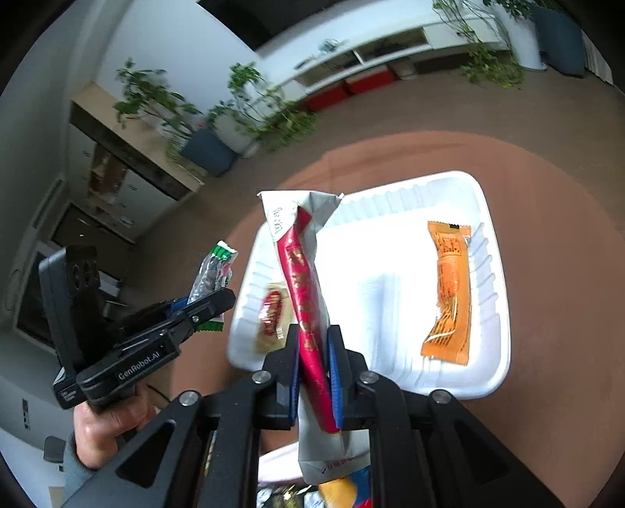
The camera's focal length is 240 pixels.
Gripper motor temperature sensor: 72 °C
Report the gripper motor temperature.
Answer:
The gripper motor temperature is 72 °C.
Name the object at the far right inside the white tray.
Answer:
An orange snack packet
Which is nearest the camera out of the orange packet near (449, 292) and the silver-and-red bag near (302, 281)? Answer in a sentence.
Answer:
Comparing how far the orange packet near (449, 292) and the silver-and-red bag near (302, 281) are from the camera, the nearer is the silver-and-red bag.
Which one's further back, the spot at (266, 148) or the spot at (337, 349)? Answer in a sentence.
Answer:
Between the spot at (266, 148) and the spot at (337, 349), the more distant from the lens is the spot at (266, 148).
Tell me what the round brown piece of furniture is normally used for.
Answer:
It is a table, normally used for putting things on, such as food or dishes.
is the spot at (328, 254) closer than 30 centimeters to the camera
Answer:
yes
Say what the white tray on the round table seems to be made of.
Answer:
The white tray seems to be made of plastic.
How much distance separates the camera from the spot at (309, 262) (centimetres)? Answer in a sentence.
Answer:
The spot at (309, 262) lies at roughly 11.3 centimeters from the camera.
